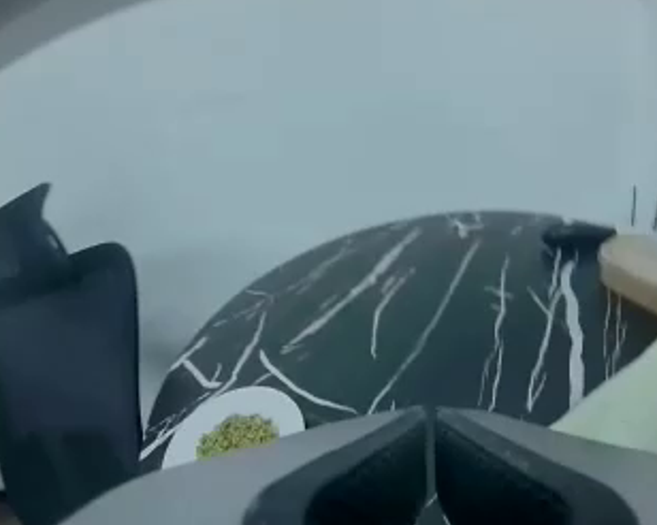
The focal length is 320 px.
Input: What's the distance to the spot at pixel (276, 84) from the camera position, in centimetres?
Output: Close to 66.4 centimetres.
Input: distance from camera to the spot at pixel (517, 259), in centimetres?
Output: Looks like 45.3 centimetres.
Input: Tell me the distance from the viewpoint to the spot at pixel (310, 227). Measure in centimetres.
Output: 80.1 centimetres from the camera.
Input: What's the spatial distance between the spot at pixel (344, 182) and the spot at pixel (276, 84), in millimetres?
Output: About 269 millimetres apart.
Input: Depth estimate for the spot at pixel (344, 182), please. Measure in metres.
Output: Depth: 0.766 metres.
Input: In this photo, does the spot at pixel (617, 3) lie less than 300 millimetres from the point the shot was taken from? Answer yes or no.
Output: no
